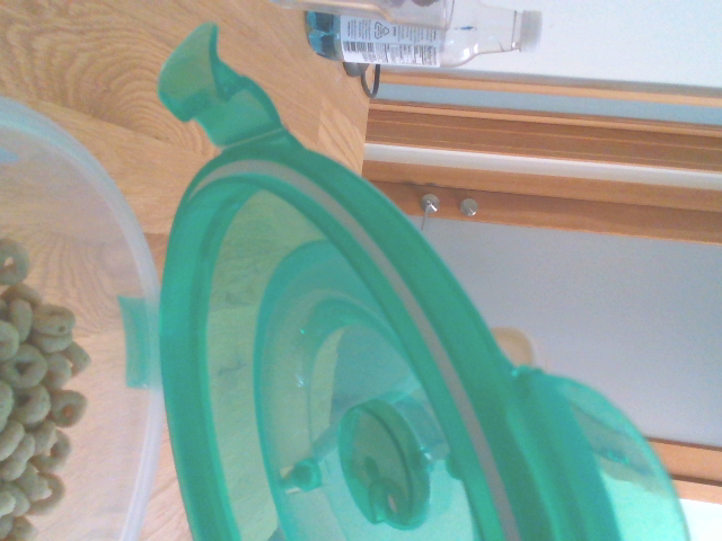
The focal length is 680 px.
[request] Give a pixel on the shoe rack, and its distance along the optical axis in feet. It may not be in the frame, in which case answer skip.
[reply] skip
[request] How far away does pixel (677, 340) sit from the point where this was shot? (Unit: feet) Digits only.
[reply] 7.4
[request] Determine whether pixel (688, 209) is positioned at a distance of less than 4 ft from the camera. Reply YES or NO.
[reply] NO.
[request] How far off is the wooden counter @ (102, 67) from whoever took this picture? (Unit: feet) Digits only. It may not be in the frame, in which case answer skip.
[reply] 1.1
